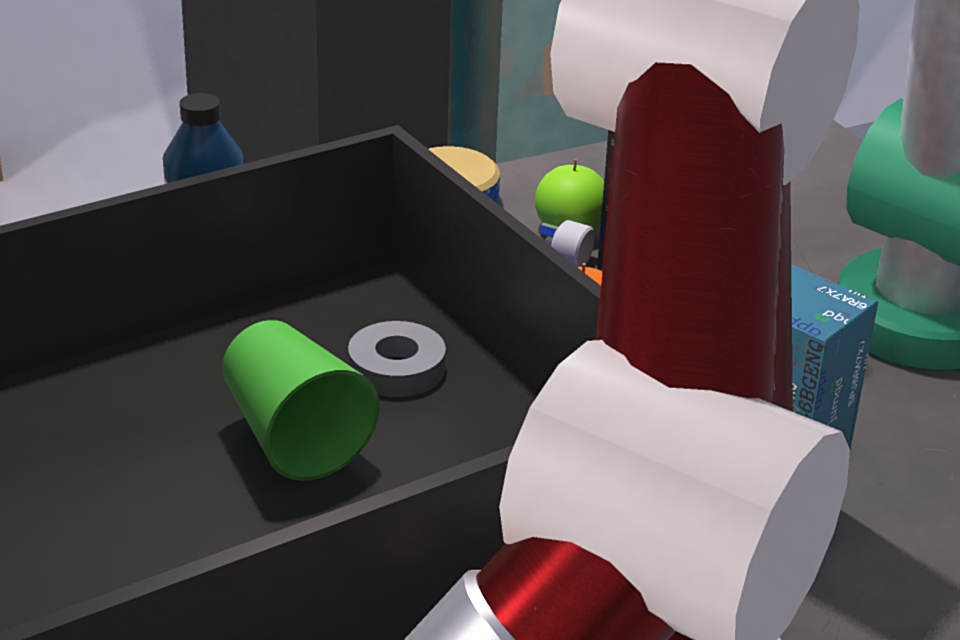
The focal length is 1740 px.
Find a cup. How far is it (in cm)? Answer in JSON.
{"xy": [312, 413], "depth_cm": 121.3}
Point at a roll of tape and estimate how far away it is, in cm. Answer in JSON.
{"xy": [398, 344], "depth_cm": 129.6}
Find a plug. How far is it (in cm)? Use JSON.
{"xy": [571, 240], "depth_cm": 140.1}
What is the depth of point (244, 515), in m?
1.142
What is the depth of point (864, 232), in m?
1.488
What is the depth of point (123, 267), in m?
1.274
